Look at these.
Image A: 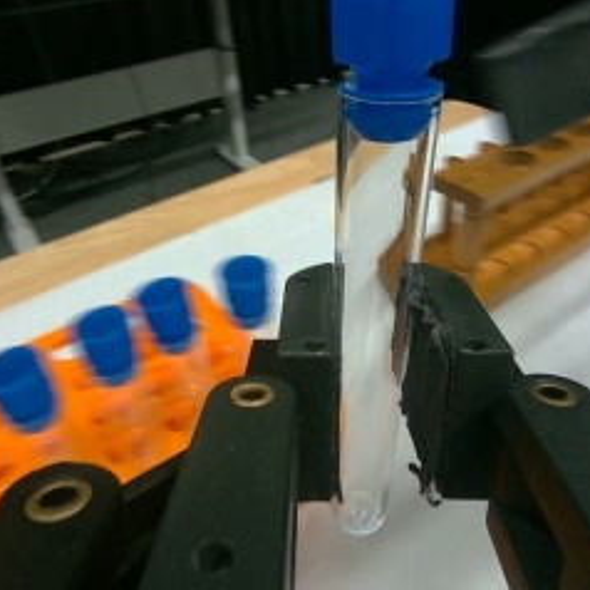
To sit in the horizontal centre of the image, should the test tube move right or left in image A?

Left

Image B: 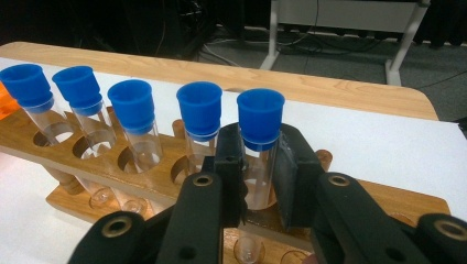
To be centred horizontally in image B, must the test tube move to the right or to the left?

Right

